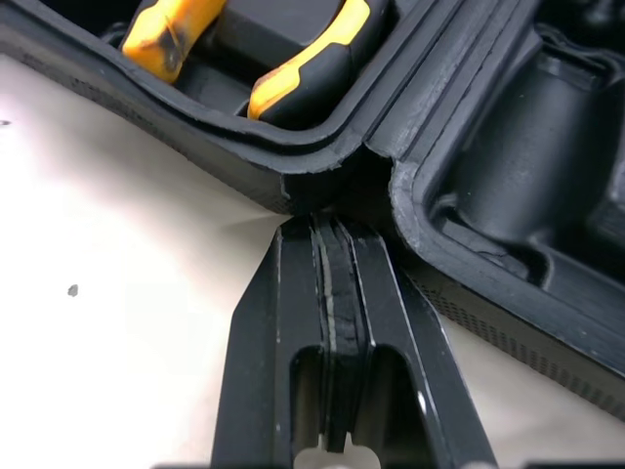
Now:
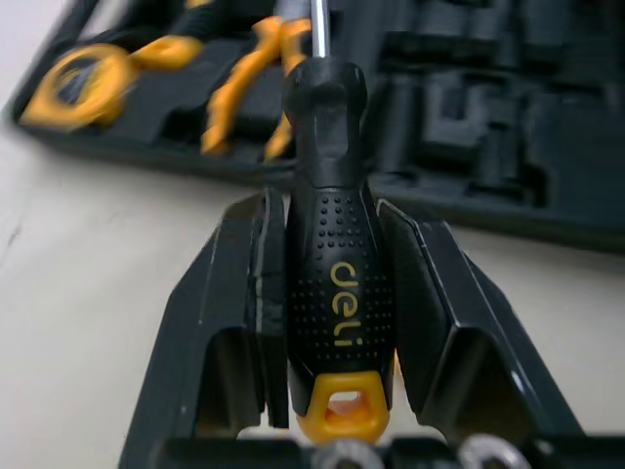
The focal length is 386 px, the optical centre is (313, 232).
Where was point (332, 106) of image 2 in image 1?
moved
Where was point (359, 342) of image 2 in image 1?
moved
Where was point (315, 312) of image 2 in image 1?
moved
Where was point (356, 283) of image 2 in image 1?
moved
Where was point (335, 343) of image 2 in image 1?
moved
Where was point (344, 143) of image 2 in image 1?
moved
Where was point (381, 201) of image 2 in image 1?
on the gripper
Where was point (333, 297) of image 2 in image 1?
moved
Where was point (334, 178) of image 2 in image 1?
moved
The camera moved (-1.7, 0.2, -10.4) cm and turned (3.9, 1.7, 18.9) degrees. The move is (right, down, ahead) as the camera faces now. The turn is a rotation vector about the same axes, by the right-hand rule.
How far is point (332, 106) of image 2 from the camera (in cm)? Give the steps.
In image 1: it moved, so can't triangulate
Depth by eye: about 8.9 cm
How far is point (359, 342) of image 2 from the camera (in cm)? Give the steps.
In image 1: it moved, so can't triangulate
Depth by eye: about 7.0 cm
